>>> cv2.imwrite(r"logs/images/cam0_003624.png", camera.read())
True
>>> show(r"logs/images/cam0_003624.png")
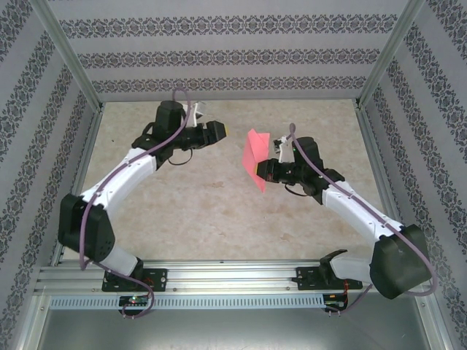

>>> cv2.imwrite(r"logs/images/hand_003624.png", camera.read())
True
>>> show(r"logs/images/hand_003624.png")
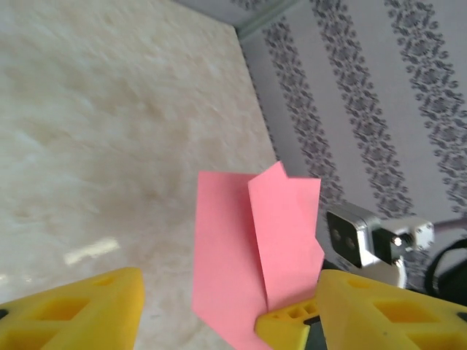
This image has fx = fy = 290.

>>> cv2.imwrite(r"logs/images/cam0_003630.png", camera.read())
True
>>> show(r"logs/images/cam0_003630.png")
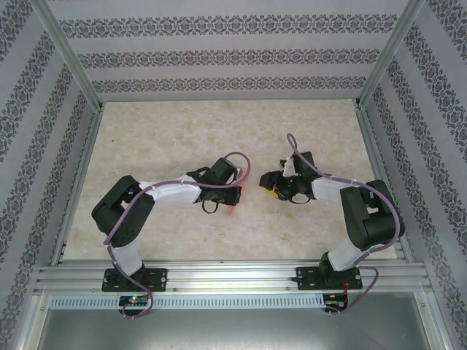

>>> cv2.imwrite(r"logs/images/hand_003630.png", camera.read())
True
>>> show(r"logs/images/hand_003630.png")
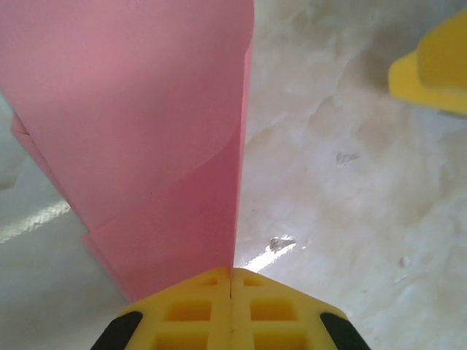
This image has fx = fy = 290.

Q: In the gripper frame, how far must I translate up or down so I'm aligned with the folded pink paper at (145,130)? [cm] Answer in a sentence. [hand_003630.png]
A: Viewed through the wrist-mounted camera, the folded pink paper at (145,130) is displaced vertically from the gripper's boresight by 4.0 cm up.
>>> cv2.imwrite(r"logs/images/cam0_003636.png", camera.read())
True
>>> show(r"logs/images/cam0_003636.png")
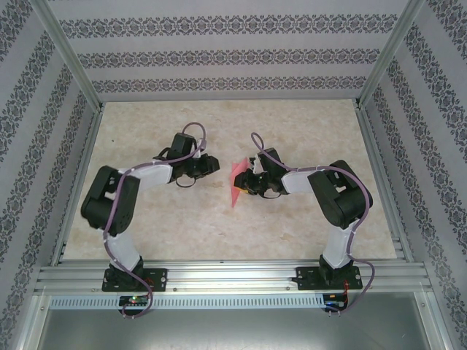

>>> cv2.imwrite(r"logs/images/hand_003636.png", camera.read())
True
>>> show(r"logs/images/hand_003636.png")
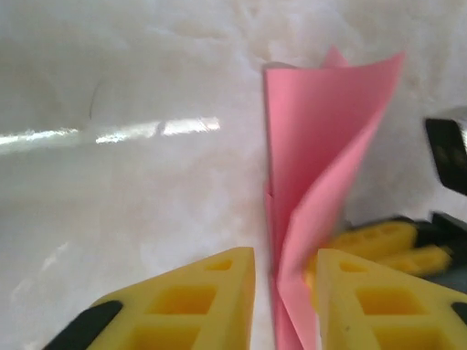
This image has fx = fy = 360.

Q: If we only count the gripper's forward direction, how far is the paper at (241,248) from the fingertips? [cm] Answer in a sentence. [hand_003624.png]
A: The approach depth from the fingertips to the paper at (241,248) is about 8.1 cm.
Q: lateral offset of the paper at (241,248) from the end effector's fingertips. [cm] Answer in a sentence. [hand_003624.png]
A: The left/right displacement of the paper at (241,248) relative to the tool tip is 0.7 cm right.
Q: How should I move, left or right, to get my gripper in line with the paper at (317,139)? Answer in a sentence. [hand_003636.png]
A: The paper at (317,139) lies to the gripper's right.
